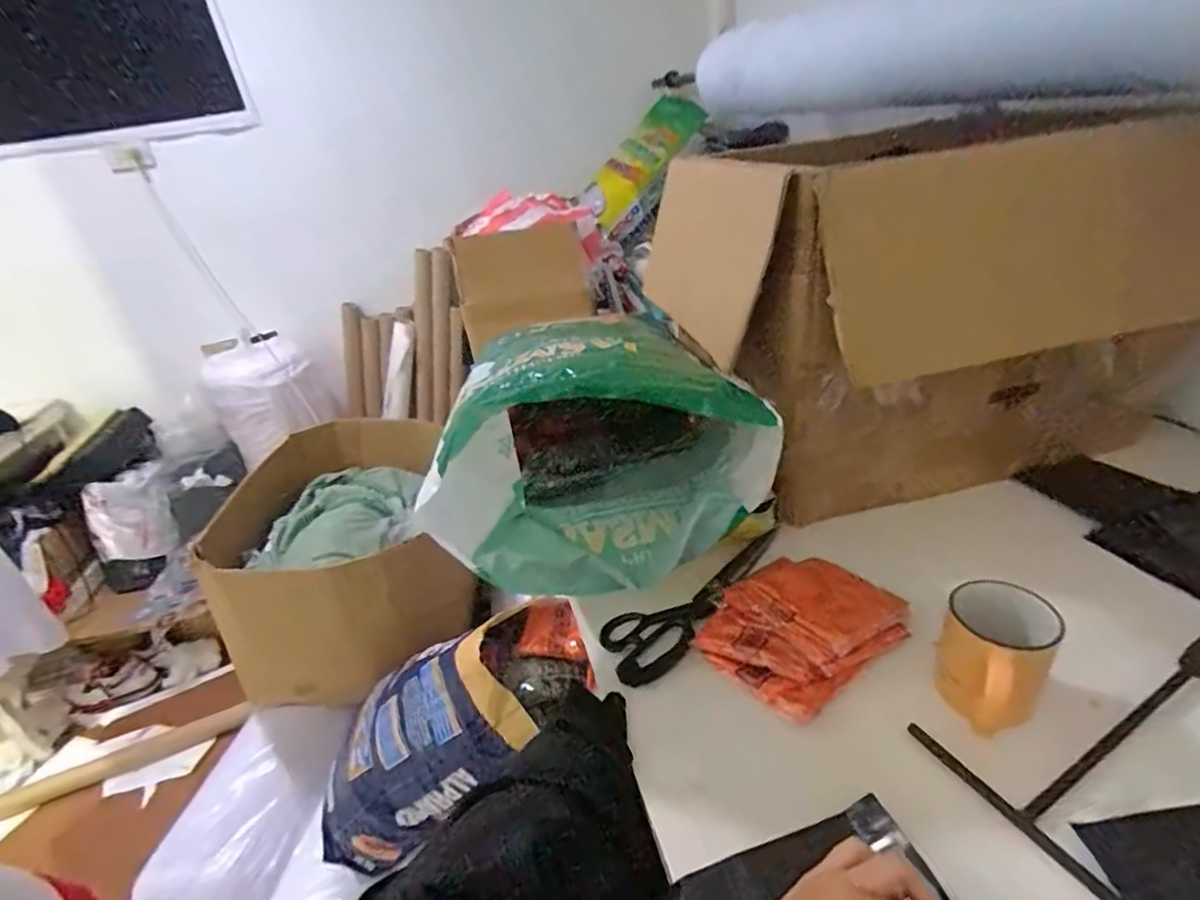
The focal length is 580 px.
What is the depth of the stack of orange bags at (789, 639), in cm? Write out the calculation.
Edges: (732, 584), (857, 673)
Real span ≈ 15.6 cm
Span in the image = √((857 - 732)² + (673 - 584)²) = 153 px
Distance = focal length × real span / span in the image = 580 × 15.6 / 153 = 59.1 cm
